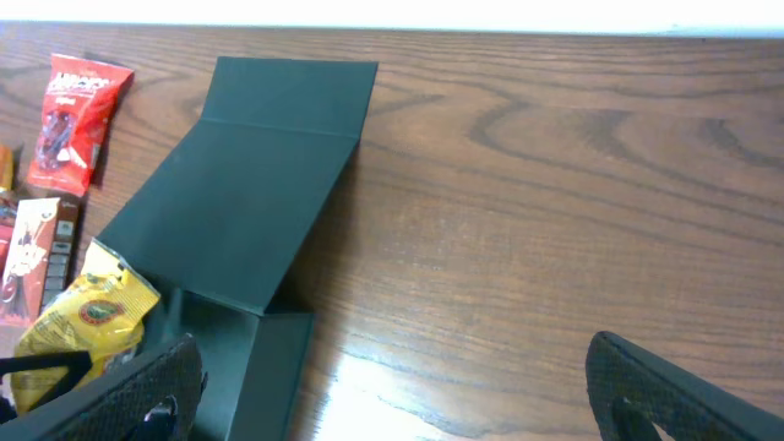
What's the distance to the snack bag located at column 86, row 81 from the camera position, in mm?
499 mm
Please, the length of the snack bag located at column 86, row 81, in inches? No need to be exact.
7 in
